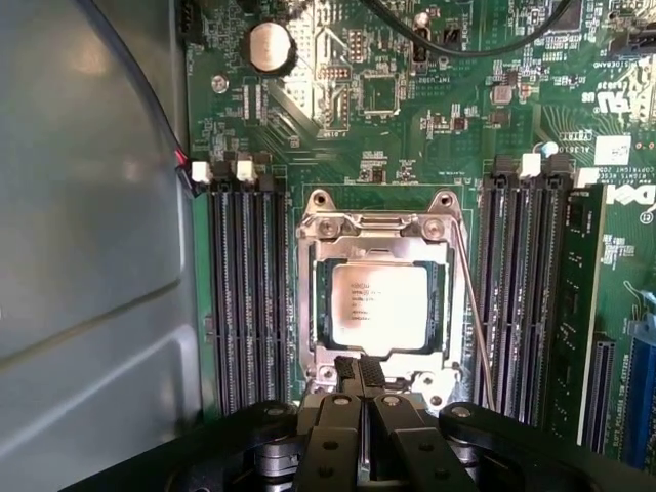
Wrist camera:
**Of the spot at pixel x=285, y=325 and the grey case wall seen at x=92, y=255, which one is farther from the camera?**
the spot at pixel x=285, y=325

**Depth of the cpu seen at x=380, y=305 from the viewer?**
181 mm

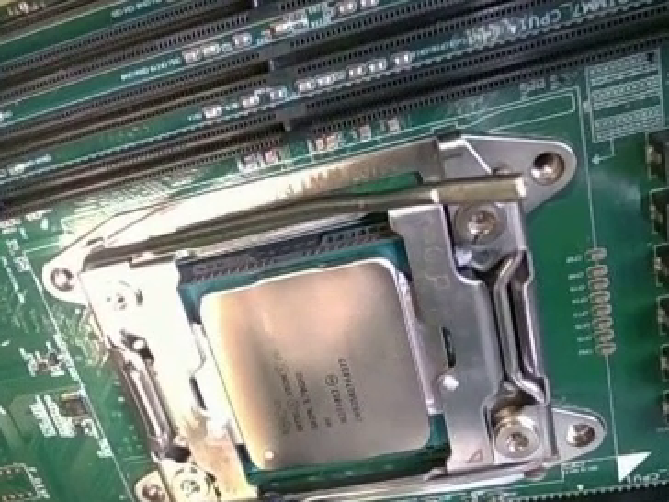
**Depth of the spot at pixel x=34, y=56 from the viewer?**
126 mm

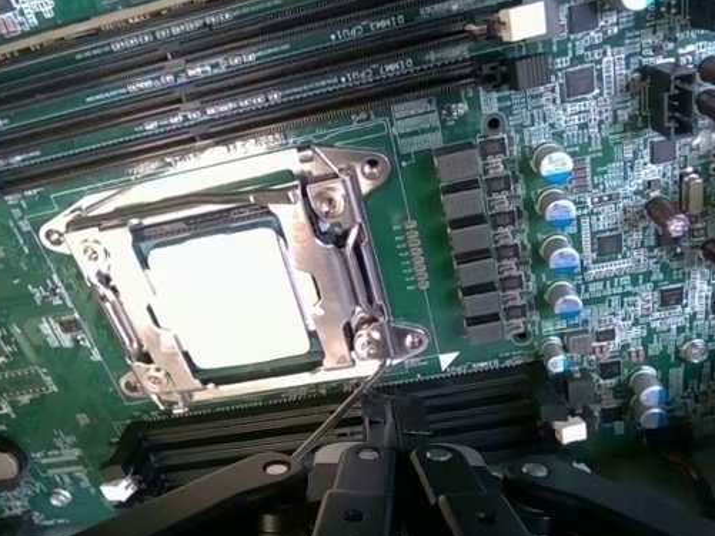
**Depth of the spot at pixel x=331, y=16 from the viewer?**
128 mm

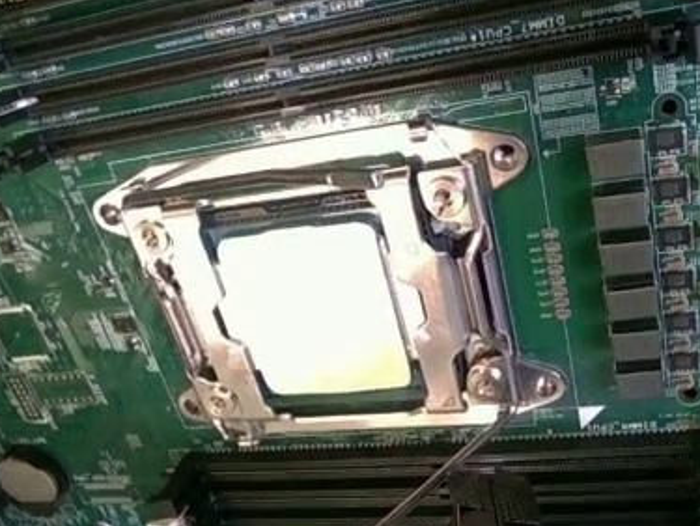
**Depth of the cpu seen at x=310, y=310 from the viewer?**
168 mm

